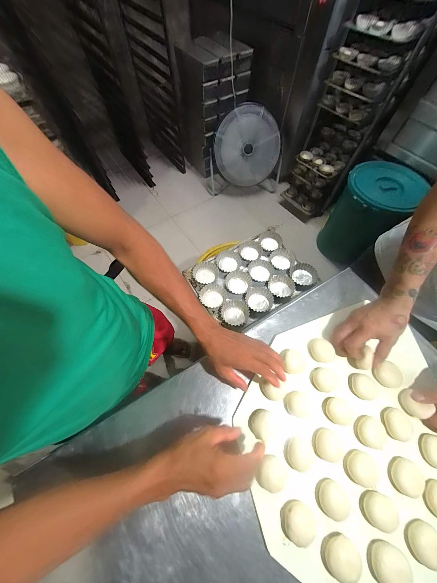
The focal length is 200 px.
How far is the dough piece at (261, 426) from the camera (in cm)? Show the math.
Edges: (262, 409), (262, 441)
Physical size ≈ 6.2 cm
Apparent size = 441 - 409 = 32 px
Depth = focal length · physical size / apparent size = 200 · 6.2 / 32 = 38.8 cm
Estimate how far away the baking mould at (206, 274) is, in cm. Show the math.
Edges: (191, 272), (218, 272)
Physical size ≈ 10.9 cm
Apparent size = 218 - 191 = 27 px
Depth = focal length · physical size / apparent size = 200 · 10.9 / 27 = 80.7 cm
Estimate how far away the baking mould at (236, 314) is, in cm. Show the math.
Edges: (219, 313), (249, 313)
Physical size ≈ 10.9 cm
Apparent size = 249 - 219 = 30 px
Depth = focal length · physical size / apparent size = 200 · 10.9 / 30 = 72.7 cm
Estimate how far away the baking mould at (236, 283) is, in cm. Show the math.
Edges: (225, 281), (251, 281)
Physical size ≈ 10.3 cm
Apparent size = 251 - 225 = 26 px
Depth = focal length · physical size / apparent size = 200 · 10.3 / 26 = 79.2 cm
